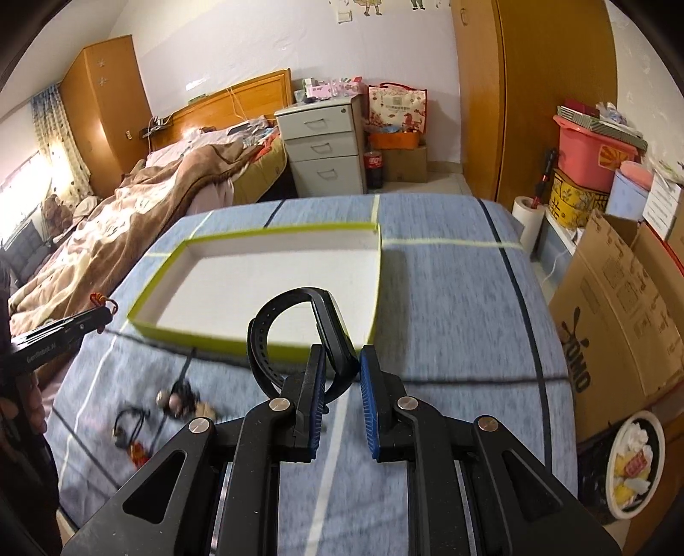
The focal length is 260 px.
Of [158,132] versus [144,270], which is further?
[158,132]

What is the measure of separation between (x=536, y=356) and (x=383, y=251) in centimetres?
19.1

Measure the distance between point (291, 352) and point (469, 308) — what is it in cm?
15.5

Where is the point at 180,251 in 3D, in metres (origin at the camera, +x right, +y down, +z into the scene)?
(-0.226, -0.051, 0.323)

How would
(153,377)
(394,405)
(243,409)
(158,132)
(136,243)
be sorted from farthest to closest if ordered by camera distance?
1. (158,132)
2. (136,243)
3. (153,377)
4. (243,409)
5. (394,405)

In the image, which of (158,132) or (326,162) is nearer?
(326,162)

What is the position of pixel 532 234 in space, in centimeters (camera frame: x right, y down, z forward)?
(74.8, -20.6, 80.8)

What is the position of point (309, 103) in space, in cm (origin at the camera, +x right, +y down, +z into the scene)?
(-16.1, -97.4, 113.9)

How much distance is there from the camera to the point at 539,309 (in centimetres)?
19.5

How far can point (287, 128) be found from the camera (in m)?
1.14

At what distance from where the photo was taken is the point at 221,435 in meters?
0.06

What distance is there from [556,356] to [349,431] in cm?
18.0

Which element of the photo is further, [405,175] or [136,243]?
[405,175]

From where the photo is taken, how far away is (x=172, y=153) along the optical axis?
1430mm

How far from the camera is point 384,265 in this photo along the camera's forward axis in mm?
269

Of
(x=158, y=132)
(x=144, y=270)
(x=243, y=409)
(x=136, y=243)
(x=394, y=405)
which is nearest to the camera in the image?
(x=394, y=405)

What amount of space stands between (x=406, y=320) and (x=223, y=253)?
253 millimetres

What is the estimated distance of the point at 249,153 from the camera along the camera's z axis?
3.640 feet

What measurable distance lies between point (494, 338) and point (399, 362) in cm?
8.3

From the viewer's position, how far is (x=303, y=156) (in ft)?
4.14

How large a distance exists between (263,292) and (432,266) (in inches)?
6.94

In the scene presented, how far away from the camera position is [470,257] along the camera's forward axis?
25.6cm

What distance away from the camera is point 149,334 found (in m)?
0.23
